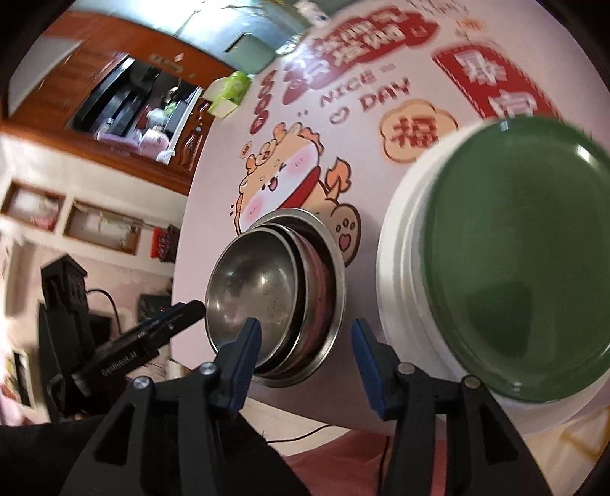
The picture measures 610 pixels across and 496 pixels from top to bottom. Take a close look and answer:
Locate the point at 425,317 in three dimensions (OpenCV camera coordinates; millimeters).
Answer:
(72, 33, 125)

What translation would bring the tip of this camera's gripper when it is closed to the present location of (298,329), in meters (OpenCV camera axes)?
(-0.006, 0.005, 0.012)

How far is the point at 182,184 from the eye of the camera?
1.226 meters

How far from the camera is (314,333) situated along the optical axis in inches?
5.63

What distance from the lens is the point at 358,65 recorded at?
25.2 centimetres

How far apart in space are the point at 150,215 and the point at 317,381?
176.4 cm

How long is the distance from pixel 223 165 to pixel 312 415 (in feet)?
1.585

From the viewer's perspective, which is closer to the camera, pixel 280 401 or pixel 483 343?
pixel 483 343

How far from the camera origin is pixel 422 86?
18.0 centimetres

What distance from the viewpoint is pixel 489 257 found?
10.6cm

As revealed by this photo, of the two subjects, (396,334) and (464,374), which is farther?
(396,334)

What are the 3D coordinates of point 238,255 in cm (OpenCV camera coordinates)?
(-5.9, -0.7, 19.8)

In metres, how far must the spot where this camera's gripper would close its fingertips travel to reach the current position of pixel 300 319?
0.013

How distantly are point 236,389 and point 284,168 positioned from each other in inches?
11.33

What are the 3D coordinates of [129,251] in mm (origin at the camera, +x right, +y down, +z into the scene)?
(-1259, -81, 1306)

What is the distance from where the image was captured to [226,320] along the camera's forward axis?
19.3cm

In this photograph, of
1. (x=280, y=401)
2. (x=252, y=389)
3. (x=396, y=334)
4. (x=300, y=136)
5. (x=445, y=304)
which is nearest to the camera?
(x=445, y=304)

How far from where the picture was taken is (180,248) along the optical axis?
0.521 metres

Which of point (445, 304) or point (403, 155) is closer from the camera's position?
point (445, 304)

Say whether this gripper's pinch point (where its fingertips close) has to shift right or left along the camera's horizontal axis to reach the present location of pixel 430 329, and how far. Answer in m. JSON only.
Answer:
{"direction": "right", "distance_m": 0.073}

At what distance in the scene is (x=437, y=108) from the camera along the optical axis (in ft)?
0.549

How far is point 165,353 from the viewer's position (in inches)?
55.03

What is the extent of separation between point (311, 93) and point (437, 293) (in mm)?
354

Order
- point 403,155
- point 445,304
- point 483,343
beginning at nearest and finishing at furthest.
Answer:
point 483,343
point 445,304
point 403,155

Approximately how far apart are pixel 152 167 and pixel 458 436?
4.943 feet

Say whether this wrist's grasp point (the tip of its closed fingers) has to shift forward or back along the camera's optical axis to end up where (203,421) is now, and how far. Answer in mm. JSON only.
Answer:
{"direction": "back", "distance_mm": 77}

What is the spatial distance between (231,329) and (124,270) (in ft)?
5.458
